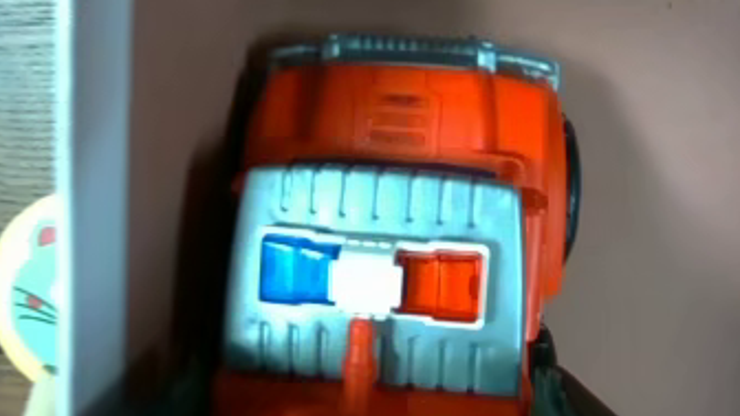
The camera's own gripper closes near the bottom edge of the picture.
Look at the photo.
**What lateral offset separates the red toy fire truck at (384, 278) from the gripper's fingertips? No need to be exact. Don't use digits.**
right two millimetres

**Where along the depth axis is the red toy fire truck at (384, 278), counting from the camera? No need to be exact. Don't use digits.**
eighty-nine millimetres

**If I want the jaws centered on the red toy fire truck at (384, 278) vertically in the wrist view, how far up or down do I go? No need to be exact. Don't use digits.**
up eighteen millimetres

